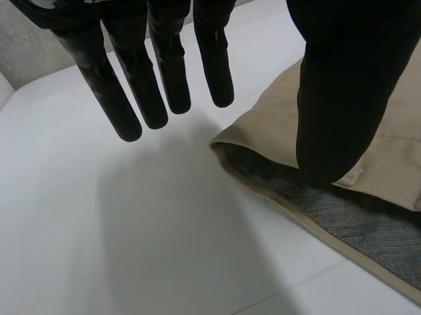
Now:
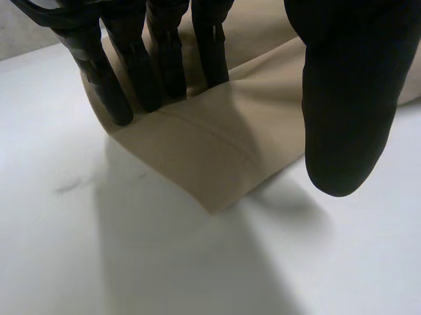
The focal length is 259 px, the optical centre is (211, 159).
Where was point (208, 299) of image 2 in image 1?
out of view
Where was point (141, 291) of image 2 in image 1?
out of view
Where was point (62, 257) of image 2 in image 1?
out of view
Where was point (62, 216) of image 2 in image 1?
out of view
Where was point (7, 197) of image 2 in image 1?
out of view
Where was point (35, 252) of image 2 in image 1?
out of view
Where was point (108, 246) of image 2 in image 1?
out of view
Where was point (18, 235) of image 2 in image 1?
out of view
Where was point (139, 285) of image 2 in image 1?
out of view
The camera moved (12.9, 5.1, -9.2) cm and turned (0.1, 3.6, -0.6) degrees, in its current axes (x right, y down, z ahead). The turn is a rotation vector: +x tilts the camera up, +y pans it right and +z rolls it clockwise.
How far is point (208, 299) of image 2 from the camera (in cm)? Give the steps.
In image 1: out of view, so can't triangulate
Depth by eye ≈ 10.9 cm
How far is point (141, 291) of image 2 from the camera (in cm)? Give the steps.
In image 1: out of view, so can't triangulate
Depth by eye ≈ 11.5 cm
